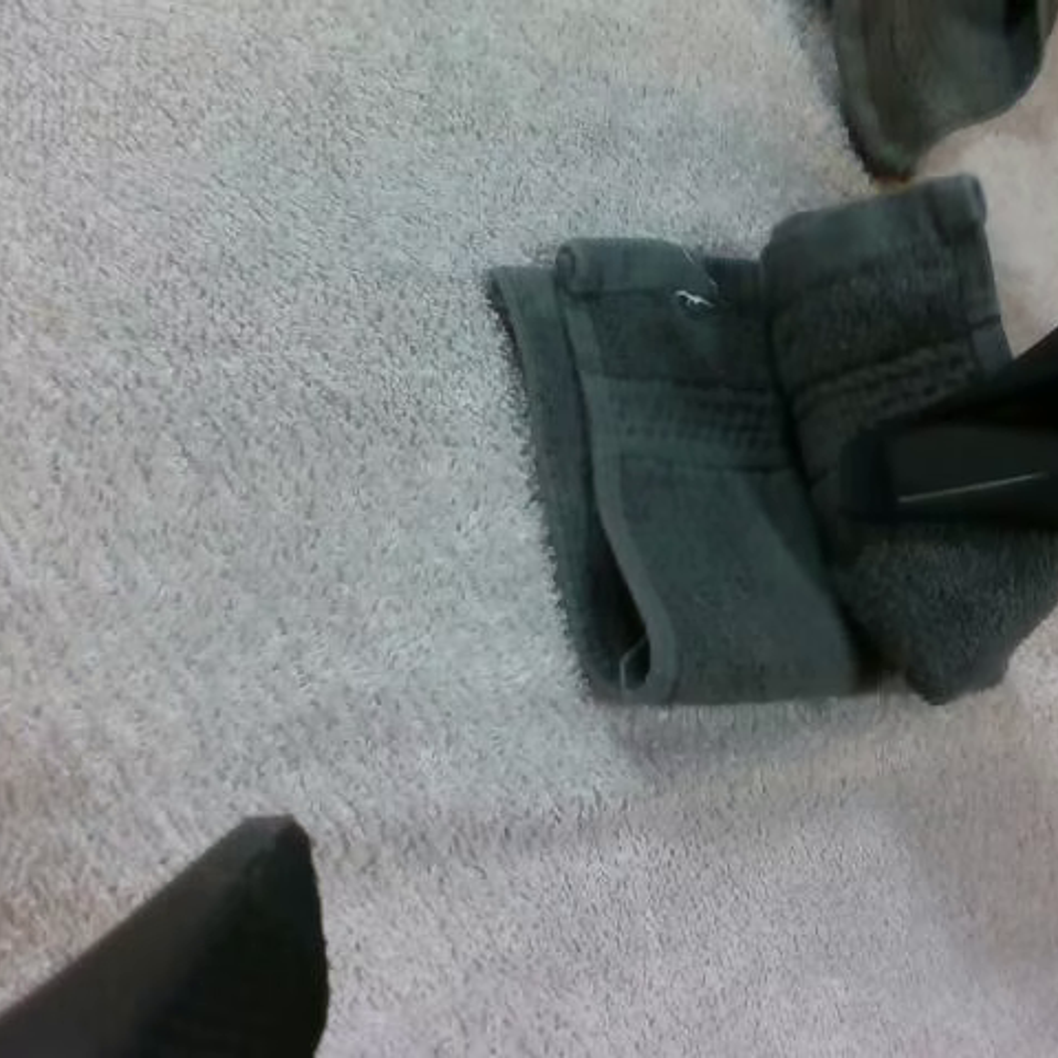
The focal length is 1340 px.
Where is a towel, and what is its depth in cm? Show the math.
Pixel: (699, 386)
Edges: (752, 262), (849, 690)
Size in the image = sqrt((849 - 752)**2 + (690 - 262)**2) = 439 px
Physical size ~ 13.3 cm
Distance = focal length * physical size / size in the image = 1340 * 13.3 / 439 = 40.6 cm
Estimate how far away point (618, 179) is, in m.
0.394
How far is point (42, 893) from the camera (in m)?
0.254
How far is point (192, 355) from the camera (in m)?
0.299
